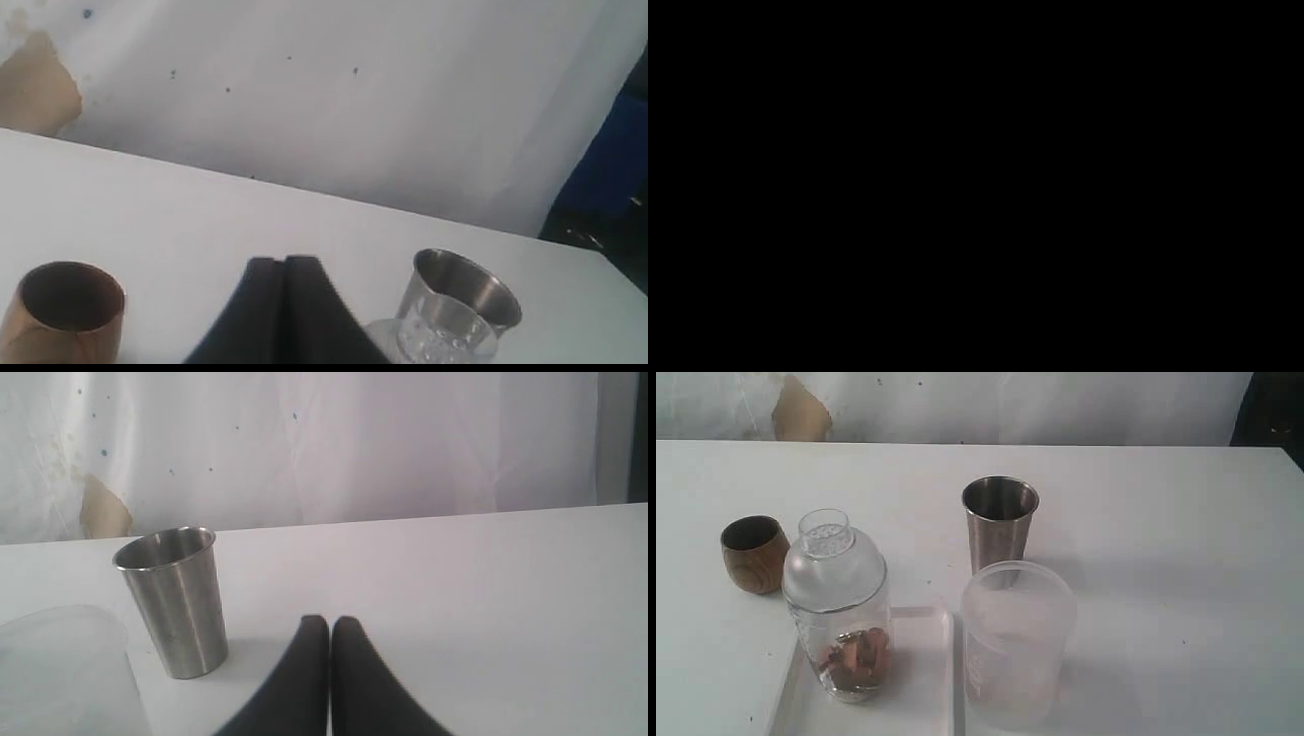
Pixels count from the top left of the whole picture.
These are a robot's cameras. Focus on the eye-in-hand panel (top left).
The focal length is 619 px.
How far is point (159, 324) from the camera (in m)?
0.507
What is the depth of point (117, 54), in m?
0.731
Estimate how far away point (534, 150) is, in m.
0.924
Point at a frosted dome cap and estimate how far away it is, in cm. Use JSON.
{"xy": [443, 347], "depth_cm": 45.5}
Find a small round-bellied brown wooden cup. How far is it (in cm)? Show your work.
Pixel: (58, 337)
Endpoints: (3, 322), (117, 359)
Apparent size = √((117 - 3)² + (359 - 322)²) = 120 px
Actual size ≈ 7.7 cm
Depth = focal length · actual size / apparent size = 619 · 7.7 / 120 = 39.7 cm
